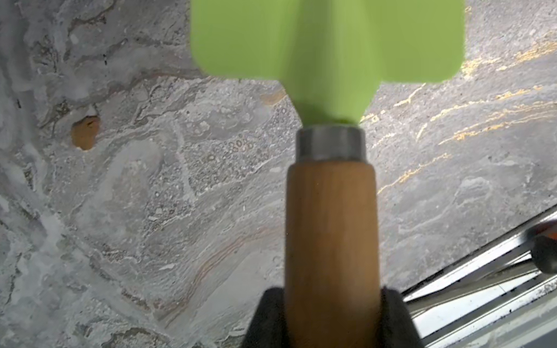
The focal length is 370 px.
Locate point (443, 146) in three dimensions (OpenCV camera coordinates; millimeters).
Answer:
(107, -17, 225)

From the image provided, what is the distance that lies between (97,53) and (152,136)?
0.183ft

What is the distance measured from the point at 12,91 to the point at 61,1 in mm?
64

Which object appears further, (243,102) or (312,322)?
(243,102)

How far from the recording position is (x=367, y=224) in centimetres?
8.2

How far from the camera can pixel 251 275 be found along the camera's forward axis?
290 mm

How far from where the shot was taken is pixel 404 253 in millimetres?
266

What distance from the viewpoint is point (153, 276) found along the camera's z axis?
11.82 inches

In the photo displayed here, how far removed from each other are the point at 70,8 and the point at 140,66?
4.7 centimetres

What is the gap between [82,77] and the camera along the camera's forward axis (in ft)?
0.780

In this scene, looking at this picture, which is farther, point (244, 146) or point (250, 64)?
point (244, 146)

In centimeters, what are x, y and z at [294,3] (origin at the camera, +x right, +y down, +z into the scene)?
(0.4, -4.1, 8.9)

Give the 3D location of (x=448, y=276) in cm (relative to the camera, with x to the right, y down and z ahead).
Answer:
(12.6, 7.0, 26.9)

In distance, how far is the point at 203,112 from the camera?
0.779 ft

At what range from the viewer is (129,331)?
327 mm

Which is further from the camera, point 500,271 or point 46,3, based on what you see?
point 500,271

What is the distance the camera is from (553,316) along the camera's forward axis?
0.885ft

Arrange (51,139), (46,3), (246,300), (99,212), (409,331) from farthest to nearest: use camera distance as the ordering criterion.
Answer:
(246,300) > (99,212) > (51,139) > (46,3) > (409,331)

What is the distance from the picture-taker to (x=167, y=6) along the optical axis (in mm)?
211

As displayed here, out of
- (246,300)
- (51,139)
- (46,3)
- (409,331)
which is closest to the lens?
(409,331)

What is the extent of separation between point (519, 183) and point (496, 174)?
1.8 cm

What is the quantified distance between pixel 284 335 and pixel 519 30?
20.4 centimetres

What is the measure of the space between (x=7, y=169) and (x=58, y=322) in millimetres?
120
